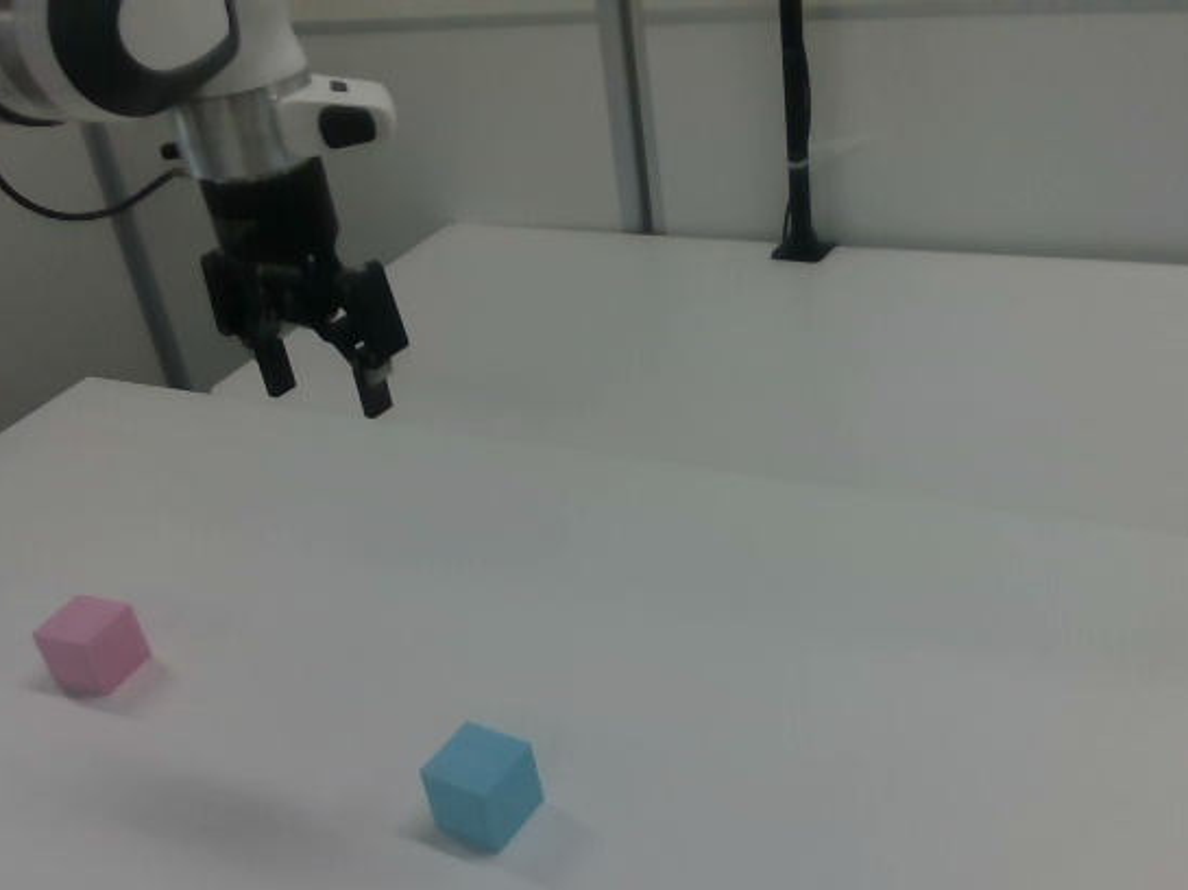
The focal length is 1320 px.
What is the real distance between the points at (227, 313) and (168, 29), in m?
0.24
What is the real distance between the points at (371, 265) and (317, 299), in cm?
4.4
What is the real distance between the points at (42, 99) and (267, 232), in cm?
15.0
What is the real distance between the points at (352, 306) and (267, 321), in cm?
9.4
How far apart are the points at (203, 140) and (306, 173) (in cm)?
6.5
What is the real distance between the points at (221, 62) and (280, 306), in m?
0.18
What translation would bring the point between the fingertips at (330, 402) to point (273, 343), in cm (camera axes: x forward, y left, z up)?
0.6, 4.0, 4.1
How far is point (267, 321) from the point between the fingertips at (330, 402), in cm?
6.7
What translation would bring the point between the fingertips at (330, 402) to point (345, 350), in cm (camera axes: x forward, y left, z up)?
-5.8, -2.2, 2.8
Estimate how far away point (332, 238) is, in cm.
82.6
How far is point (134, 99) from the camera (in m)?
0.68
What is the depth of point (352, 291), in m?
0.81
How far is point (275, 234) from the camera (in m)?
0.80
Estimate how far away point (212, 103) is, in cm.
75.0
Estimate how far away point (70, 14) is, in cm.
64.5
